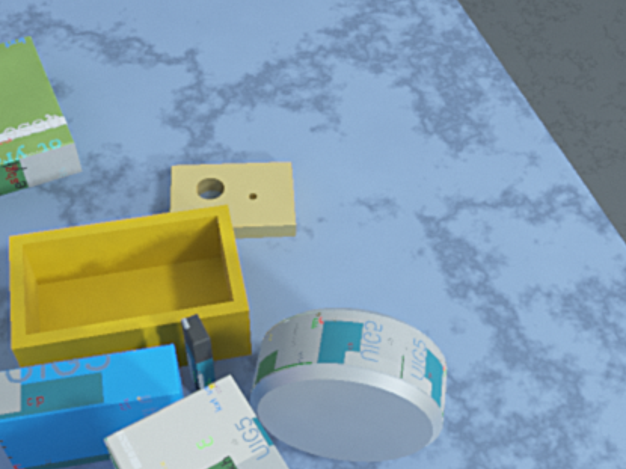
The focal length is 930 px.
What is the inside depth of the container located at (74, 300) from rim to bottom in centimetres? 3.5 cm.
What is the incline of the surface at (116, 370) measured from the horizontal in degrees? 0 degrees.
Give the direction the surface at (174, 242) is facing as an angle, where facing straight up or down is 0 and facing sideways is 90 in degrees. 90 degrees.
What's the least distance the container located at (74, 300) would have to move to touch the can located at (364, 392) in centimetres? 2.1 cm.
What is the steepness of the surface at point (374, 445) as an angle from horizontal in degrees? 90 degrees.
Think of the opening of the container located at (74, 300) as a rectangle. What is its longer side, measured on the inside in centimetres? 9.6 cm.
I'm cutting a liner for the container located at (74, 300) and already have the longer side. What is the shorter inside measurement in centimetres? 5.3 cm.
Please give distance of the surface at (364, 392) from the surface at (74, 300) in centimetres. 18.0 cm.
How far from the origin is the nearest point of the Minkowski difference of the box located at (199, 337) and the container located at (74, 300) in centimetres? 0.6 cm.
